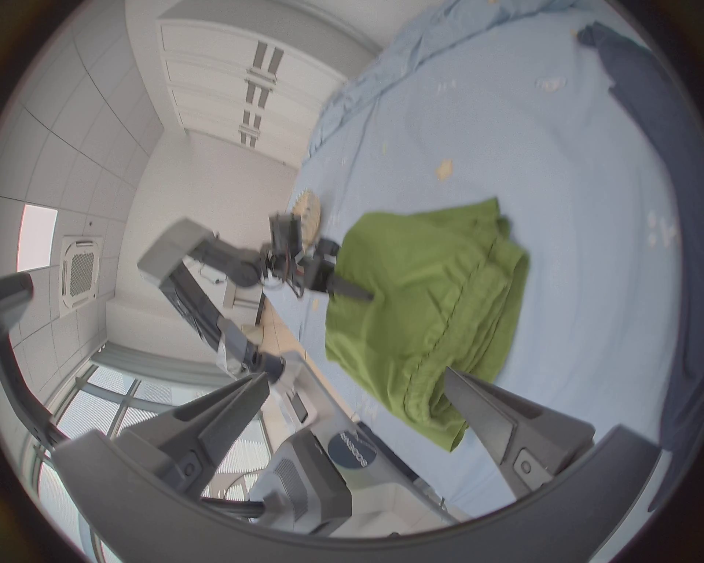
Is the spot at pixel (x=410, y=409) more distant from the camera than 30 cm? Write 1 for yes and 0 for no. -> 0
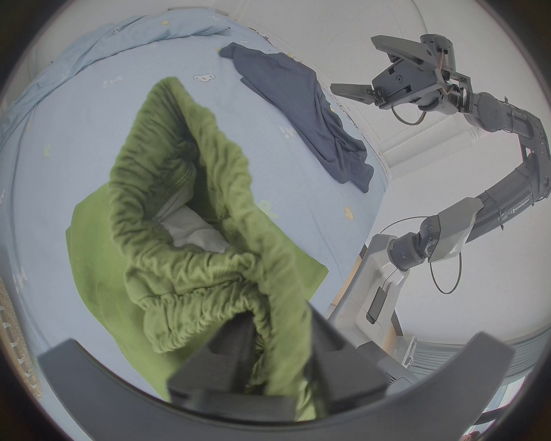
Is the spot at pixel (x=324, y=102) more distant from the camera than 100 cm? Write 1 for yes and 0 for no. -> 0
